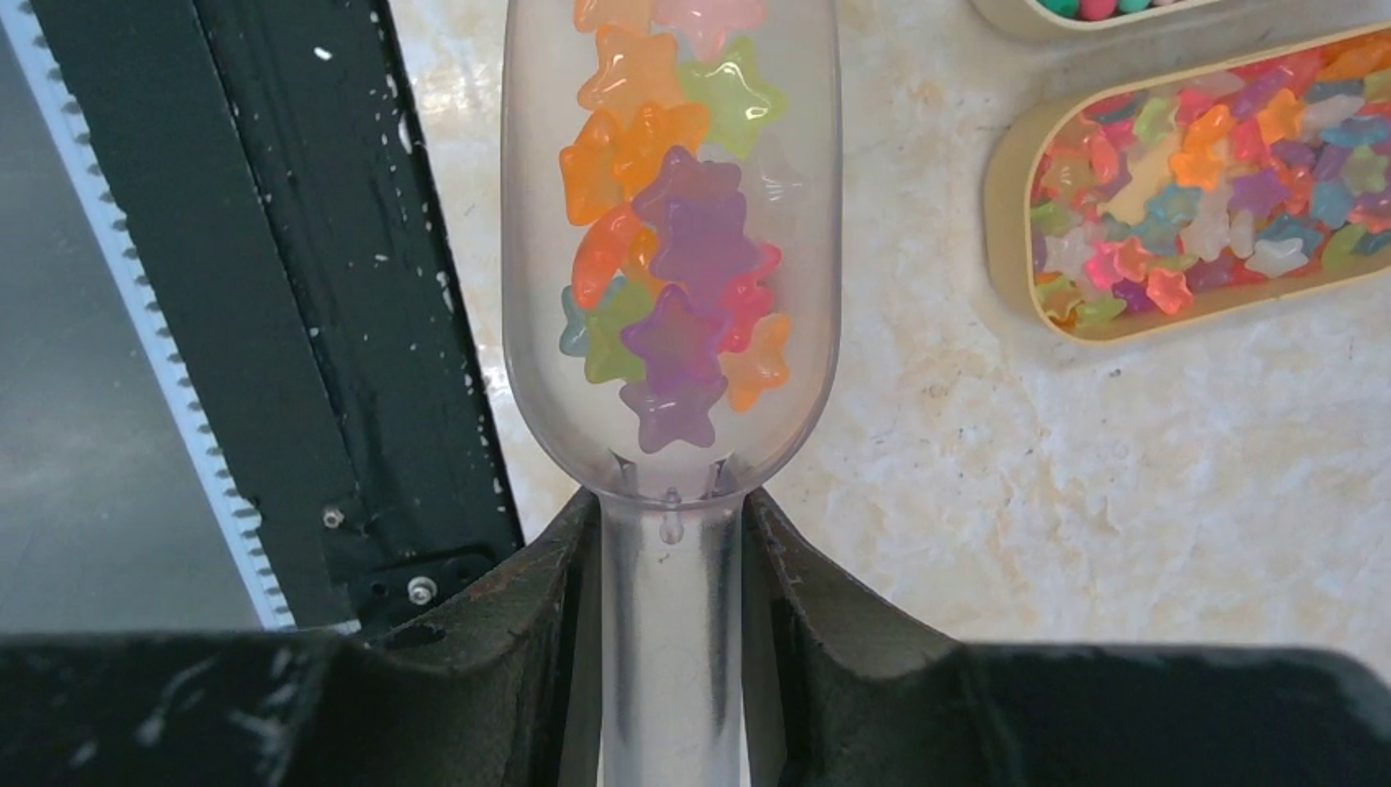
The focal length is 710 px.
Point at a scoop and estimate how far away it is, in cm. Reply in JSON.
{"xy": [673, 94], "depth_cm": 11.5}
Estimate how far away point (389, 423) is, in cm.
31.8
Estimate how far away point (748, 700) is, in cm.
10.5
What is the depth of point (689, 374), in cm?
11.7
